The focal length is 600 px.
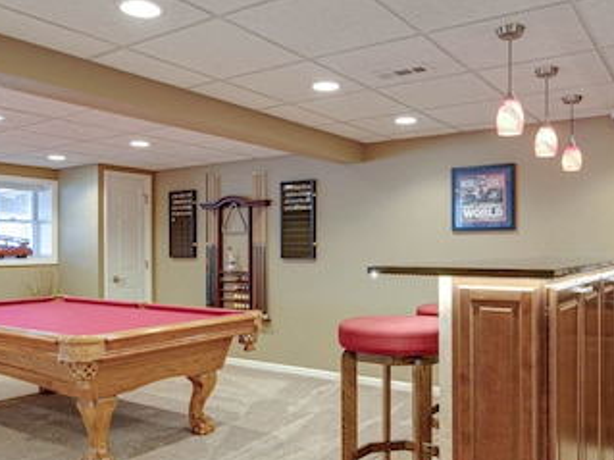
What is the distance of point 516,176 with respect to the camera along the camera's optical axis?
4.88 metres

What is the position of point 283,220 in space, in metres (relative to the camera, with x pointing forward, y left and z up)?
(6.31, 0.23, 0.10)

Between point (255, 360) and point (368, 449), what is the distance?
398cm

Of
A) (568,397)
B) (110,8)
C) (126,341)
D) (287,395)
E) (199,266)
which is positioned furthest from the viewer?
(199,266)

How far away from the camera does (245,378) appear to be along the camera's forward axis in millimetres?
5982

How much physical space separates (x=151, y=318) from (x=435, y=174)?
2.73 meters

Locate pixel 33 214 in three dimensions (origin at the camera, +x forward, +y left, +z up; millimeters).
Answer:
(7697, 3391, 182)

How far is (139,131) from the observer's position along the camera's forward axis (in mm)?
5194

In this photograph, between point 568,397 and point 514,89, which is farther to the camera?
point 514,89

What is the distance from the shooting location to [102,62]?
11.0 feet

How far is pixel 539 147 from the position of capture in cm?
312

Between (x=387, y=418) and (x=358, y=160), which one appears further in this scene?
(x=358, y=160)

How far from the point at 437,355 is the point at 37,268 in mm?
6253

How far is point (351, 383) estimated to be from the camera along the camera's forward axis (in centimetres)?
258

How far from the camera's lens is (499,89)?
376cm

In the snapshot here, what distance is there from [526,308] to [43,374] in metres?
3.11

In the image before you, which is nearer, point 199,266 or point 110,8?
point 110,8

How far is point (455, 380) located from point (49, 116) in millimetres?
3784

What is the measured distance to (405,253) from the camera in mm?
5548

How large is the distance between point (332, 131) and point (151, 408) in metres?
2.77

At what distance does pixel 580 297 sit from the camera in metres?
2.30

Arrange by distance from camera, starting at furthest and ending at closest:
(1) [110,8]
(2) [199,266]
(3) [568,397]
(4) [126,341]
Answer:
(2) [199,266] > (4) [126,341] > (1) [110,8] > (3) [568,397]

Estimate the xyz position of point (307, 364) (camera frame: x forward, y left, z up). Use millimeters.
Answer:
(6118, -14, -1397)
